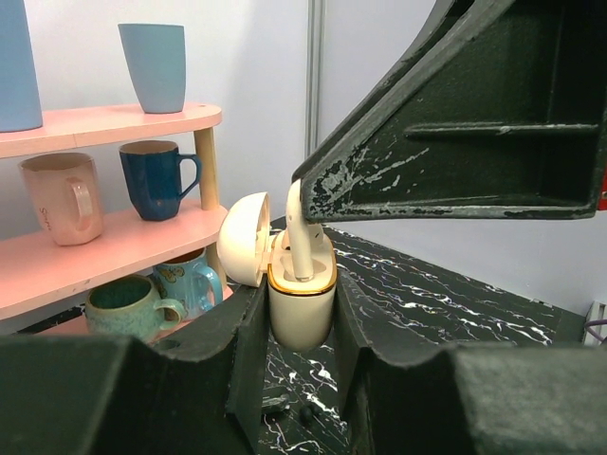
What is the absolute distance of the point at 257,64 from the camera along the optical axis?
0.839 m

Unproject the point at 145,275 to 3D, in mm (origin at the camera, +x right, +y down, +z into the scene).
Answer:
(-265, 74, 614)

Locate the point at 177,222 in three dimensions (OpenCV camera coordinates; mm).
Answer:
(-198, -14, 574)

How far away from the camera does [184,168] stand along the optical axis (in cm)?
66.4

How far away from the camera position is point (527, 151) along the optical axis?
109 mm

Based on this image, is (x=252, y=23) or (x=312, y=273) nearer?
(x=312, y=273)

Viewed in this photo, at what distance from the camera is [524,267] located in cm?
79.8

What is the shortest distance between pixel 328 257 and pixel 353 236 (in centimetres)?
86.7

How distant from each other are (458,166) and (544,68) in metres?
0.035

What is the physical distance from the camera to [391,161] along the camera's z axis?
0.105 m

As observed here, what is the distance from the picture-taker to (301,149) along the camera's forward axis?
1047mm

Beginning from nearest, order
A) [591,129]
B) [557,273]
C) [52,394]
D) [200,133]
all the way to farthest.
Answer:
1. [52,394]
2. [591,129]
3. [200,133]
4. [557,273]

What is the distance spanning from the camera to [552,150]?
4.22 inches

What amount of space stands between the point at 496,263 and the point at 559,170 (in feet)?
2.674

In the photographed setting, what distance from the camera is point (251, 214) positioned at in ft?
0.383

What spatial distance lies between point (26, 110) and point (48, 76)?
22.4cm

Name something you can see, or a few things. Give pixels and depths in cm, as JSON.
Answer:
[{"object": "case", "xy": [302, 318], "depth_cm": 11.4}]

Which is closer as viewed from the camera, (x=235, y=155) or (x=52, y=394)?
(x=52, y=394)
